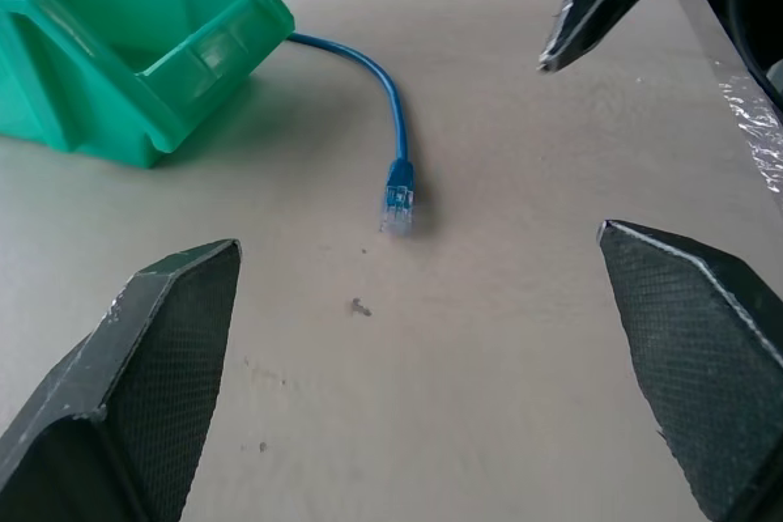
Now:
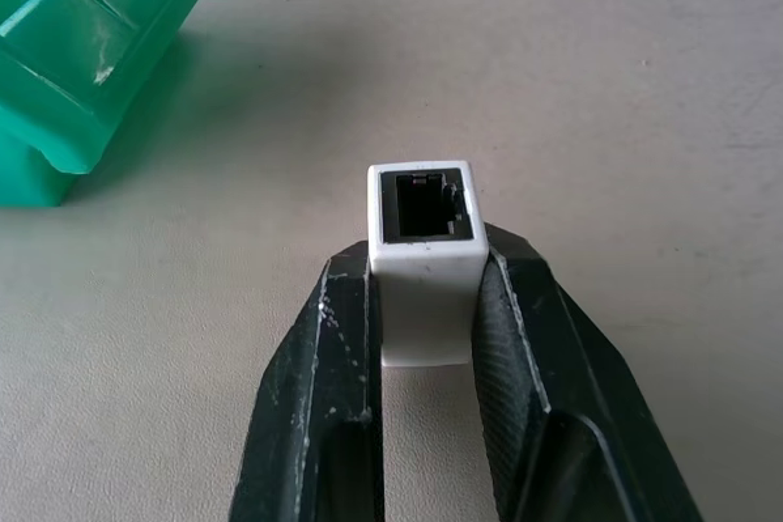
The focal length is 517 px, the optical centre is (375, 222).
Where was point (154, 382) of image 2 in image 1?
hidden
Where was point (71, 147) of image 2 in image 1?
[165, 137]
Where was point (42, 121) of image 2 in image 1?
[154, 121]
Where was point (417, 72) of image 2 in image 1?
[390, 133]
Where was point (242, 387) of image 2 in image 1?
hidden
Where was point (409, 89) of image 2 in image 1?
[379, 143]
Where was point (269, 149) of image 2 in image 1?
[279, 162]
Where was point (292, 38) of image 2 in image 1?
[320, 94]
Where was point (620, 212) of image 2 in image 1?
[467, 241]
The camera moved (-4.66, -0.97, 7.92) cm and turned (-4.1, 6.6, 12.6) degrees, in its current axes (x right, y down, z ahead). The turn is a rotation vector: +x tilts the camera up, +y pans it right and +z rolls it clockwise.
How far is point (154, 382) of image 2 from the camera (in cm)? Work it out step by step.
Match in image 1: hidden, so can't triangulate
Depth ≈ 9.9 cm
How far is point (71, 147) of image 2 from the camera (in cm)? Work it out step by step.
Match in image 1: (165, 137)
Lens distortion: small
Corrected for the turn = (165, 137) rotated by (4.1, -6.6, -12.6) degrees = (70, 151)
Shift in y = 151 − 147 = 4 px, too small to triangulate
Depth ≈ 10.6 cm
